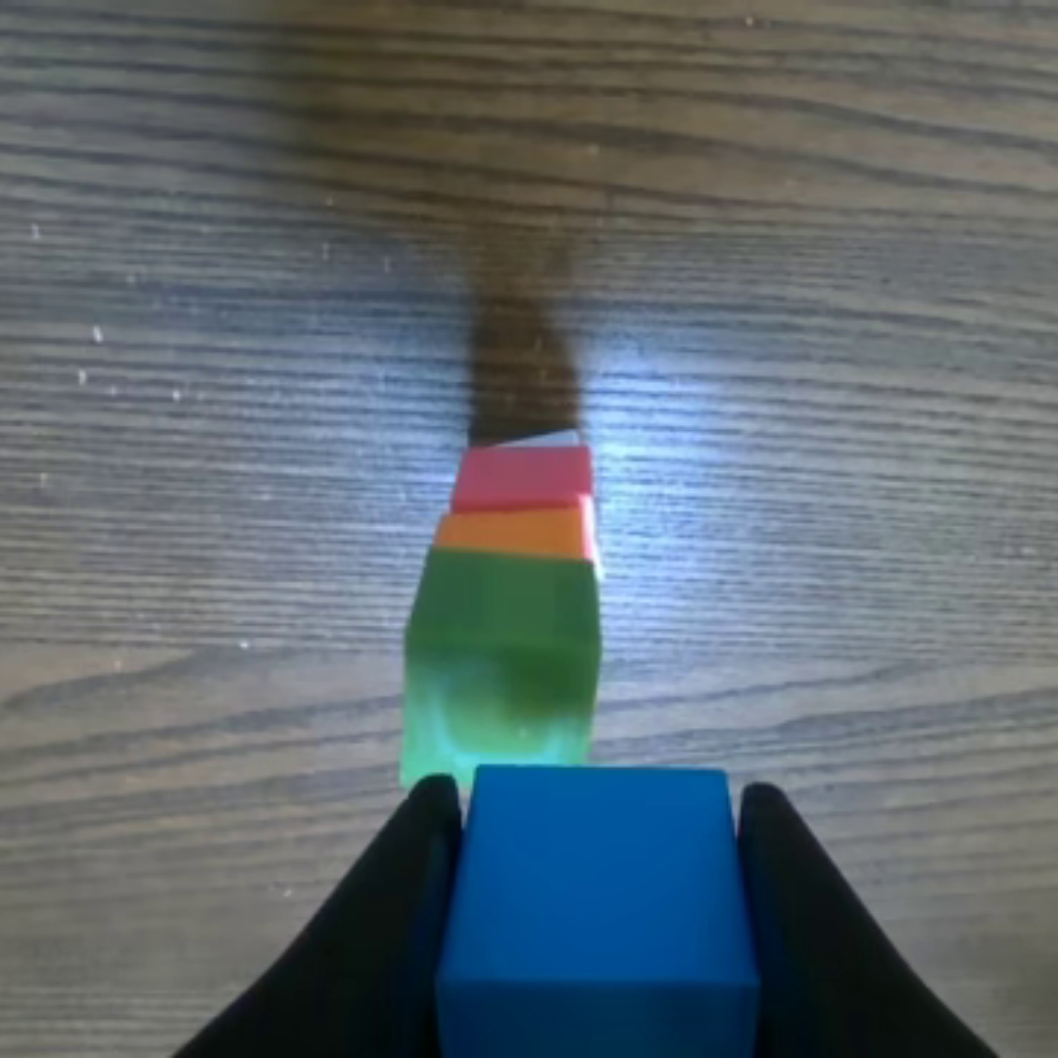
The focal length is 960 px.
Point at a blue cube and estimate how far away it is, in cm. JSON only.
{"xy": [598, 918], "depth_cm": 8.2}
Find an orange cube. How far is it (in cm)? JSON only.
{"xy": [515, 536], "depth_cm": 15.7}
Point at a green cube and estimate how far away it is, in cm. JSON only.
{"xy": [504, 662], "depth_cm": 12.8}
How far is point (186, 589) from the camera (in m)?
0.23
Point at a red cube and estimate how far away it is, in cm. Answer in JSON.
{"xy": [524, 474], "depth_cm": 18.9}
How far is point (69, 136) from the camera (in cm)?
19.2
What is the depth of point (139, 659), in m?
0.24
